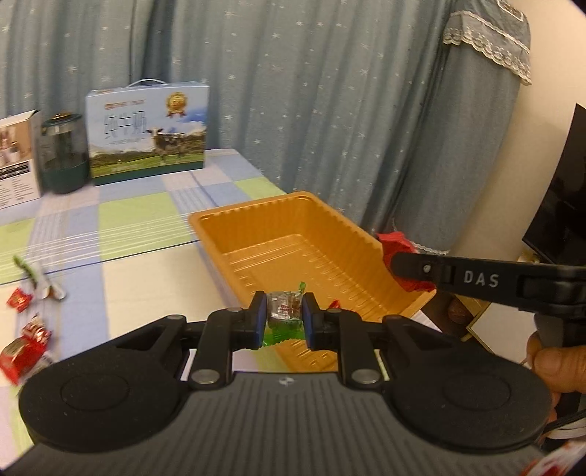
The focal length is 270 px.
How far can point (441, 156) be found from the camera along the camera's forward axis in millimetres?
1015

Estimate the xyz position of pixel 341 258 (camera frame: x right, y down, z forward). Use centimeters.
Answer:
(8.4, 4.0, 40.9)

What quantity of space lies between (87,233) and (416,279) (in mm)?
469

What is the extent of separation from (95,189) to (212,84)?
1.501ft

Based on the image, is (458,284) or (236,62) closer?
(458,284)

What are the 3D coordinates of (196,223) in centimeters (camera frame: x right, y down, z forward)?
(-11.5, -1.1, 34.2)

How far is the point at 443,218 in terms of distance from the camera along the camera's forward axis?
1143mm

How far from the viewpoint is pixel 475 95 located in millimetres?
824

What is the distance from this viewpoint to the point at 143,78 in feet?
1.960

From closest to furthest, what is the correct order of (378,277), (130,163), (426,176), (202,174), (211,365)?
(211,365) < (378,277) < (130,163) < (202,174) < (426,176)

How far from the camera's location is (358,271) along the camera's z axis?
1.265 feet

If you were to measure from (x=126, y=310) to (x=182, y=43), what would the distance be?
66.8 cm

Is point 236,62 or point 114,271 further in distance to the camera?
point 236,62

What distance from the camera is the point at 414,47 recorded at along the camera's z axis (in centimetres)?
93.7

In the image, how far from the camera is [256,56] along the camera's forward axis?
0.722m

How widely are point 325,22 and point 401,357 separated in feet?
3.482

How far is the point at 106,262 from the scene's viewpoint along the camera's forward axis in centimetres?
33.4

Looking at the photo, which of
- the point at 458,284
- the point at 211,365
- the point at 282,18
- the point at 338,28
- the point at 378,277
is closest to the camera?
the point at 211,365

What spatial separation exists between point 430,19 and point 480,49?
0.323 metres

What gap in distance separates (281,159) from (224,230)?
26.03 inches

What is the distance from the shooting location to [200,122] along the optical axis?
56.9cm

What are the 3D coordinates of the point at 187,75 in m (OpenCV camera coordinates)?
(-0.275, -0.438, 0.644)

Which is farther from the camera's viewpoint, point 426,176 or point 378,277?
point 426,176
